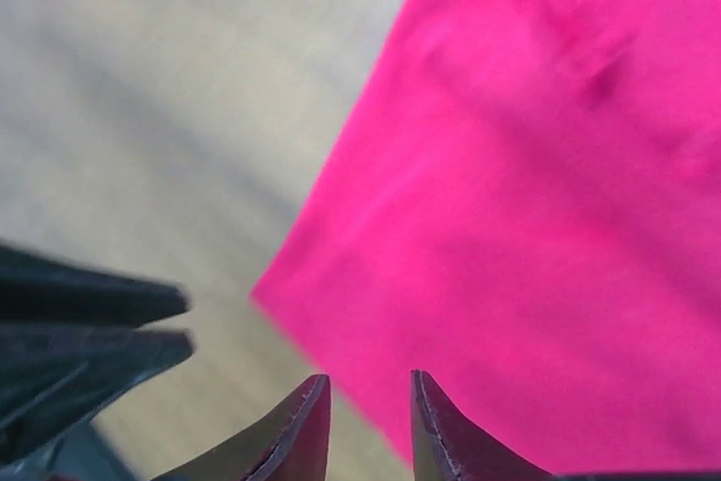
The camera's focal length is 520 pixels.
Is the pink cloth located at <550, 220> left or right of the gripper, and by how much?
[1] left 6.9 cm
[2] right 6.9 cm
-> [2]
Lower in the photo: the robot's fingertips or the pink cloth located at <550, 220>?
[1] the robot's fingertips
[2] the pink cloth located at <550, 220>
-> [1]
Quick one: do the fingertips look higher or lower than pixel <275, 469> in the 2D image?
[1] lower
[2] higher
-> [2]
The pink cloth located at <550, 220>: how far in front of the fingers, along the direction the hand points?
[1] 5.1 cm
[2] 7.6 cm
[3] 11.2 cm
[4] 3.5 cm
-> [2]
